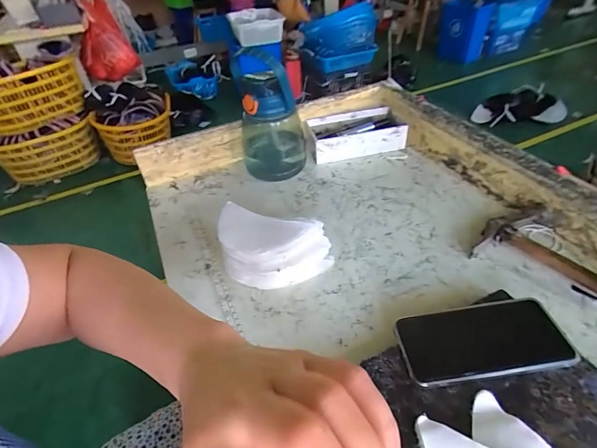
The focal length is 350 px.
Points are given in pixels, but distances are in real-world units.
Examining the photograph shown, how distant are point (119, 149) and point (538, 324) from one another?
2.29m

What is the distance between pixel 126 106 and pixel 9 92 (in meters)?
0.55

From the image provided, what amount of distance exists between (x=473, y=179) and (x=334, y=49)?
2181mm

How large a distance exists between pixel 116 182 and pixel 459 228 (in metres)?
2.22

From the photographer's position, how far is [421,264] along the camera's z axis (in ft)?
1.61

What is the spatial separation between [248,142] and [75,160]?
1.95m

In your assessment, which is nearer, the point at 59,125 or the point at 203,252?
the point at 203,252

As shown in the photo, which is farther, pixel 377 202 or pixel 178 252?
pixel 377 202

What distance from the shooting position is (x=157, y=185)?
0.68 metres

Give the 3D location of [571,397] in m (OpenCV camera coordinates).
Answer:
(0.253, 0.160, 0.328)

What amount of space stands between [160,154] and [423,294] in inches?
20.03

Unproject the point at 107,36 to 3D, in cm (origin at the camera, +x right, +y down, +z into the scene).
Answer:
(-127.6, -125.3, 236.9)

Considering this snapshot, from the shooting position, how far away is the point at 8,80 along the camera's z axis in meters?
1.83

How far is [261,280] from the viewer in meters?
0.47

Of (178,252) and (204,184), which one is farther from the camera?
(204,184)

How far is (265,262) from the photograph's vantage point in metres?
0.45

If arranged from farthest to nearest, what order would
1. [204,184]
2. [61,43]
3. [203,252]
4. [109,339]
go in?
[61,43]
[204,184]
[203,252]
[109,339]

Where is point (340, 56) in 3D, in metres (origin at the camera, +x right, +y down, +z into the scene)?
(0.296, -1.191, 2.520)

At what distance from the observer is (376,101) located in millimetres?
791

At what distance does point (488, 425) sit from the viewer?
0.31 m

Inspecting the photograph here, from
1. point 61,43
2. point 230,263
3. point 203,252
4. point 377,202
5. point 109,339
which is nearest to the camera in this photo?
point 109,339

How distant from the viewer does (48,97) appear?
1.95 m

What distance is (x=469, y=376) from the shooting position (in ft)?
1.11
